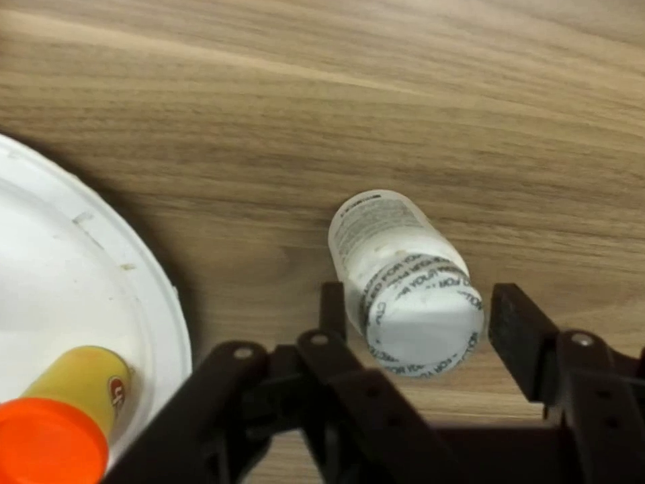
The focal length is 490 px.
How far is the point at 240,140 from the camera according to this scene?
212 mm

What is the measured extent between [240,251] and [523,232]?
139 millimetres

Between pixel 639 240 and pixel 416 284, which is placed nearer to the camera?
pixel 416 284

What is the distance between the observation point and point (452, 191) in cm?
23.0

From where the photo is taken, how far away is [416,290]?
0.152 m

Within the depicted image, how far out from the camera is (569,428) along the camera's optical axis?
8.9 centimetres

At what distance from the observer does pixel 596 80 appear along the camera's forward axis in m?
0.218

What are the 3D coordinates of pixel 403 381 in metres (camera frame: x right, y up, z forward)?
(0.044, -0.076, 0.269)

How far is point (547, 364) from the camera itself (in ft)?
0.420

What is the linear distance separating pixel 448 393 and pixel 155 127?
20.5 cm

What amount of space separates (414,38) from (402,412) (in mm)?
164

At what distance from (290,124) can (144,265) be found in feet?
0.279

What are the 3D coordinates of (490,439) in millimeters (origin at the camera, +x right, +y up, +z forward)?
(31, -37, 91)

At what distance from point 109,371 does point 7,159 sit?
10.4cm

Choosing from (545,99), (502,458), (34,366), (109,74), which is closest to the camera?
(502,458)

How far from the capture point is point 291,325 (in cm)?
24.9

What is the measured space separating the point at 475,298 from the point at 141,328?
15.3cm

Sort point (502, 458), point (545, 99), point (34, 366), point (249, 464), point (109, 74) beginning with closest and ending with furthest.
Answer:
point (502, 458) < point (249, 464) < point (109, 74) < point (545, 99) < point (34, 366)

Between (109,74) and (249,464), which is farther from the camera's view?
(109,74)

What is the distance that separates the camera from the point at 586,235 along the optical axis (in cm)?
24.6

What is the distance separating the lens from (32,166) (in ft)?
0.614

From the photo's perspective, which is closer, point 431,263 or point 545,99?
point 431,263

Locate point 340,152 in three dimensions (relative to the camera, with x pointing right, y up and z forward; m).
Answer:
(0.008, 0.040, 0.218)
